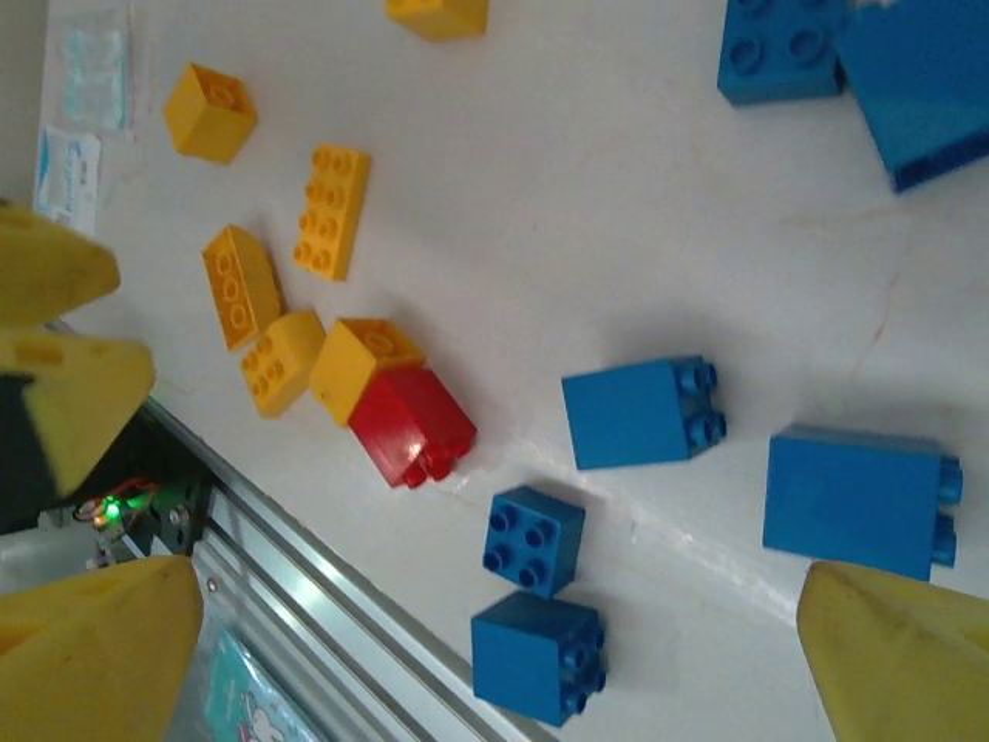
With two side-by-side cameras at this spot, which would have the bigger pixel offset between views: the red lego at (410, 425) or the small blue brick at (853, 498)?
The small blue brick.
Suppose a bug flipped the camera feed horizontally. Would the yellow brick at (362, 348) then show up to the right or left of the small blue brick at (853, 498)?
Right.
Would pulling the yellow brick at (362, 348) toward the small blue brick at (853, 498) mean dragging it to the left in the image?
No.
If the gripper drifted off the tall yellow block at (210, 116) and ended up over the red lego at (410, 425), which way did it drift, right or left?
Right.
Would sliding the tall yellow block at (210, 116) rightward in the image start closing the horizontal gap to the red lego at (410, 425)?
Yes.
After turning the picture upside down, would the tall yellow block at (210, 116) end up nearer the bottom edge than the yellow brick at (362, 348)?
Yes.
